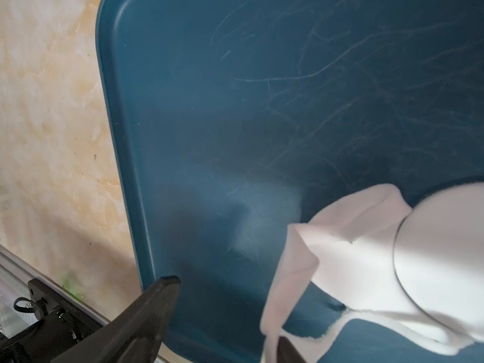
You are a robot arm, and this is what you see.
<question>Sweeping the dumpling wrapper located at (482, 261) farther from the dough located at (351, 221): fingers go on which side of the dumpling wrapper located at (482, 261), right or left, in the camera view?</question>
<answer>left</answer>
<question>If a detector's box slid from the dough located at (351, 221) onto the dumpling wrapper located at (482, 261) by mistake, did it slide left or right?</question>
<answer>right</answer>
